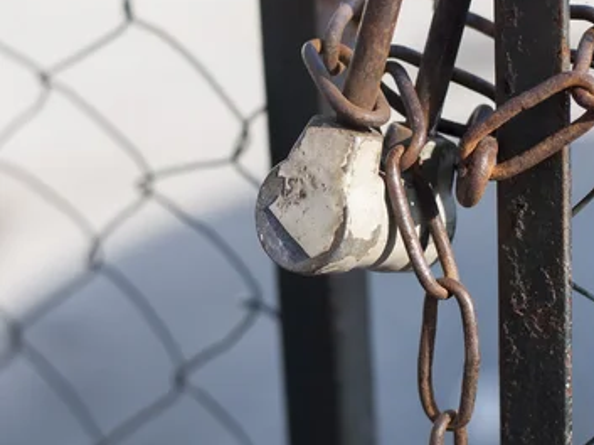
Query: what length is the metal loop at (409,225)
Result: 1.7 inches
Query: What would you say the width of the padlock is?
Result: 2.2 inches
Query: Please estimate how far the metal loop at (409,225) lies from the padlock at (345,203).
Result: 0.8 inches
Query: If I'm looking through this camera, how far away is the metal loop at (409,225)?
Result: 24.2 inches
